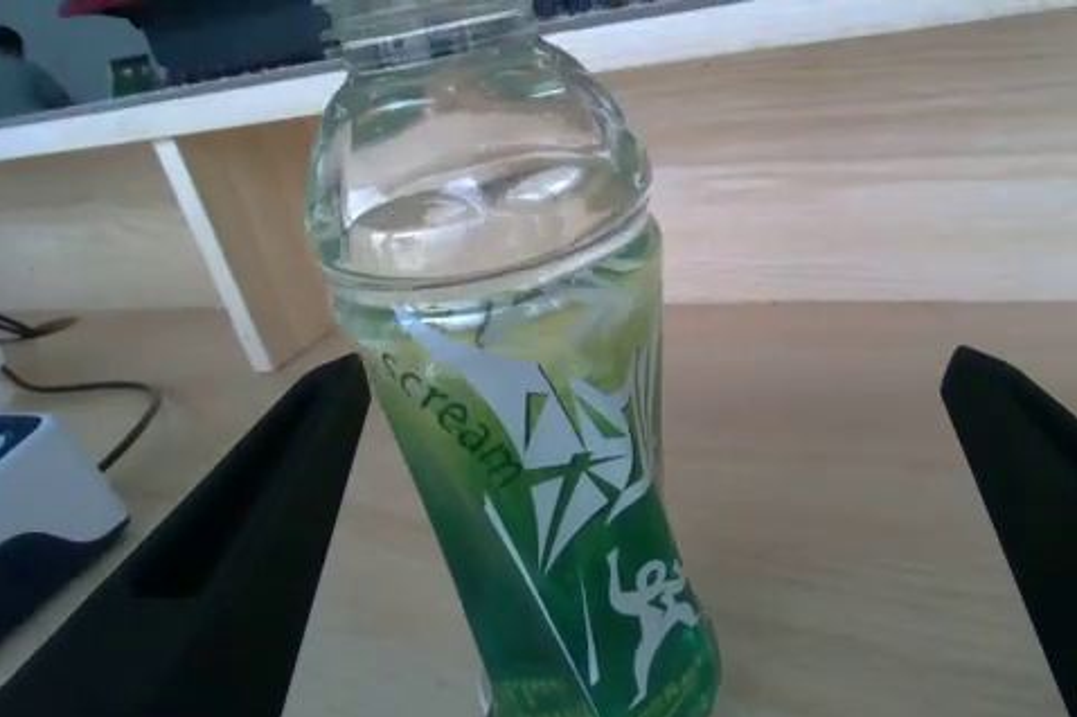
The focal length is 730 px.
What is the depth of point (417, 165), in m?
0.124
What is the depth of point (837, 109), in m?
0.369
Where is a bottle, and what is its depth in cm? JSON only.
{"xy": [483, 224], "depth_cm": 12.2}
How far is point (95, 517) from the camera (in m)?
0.346
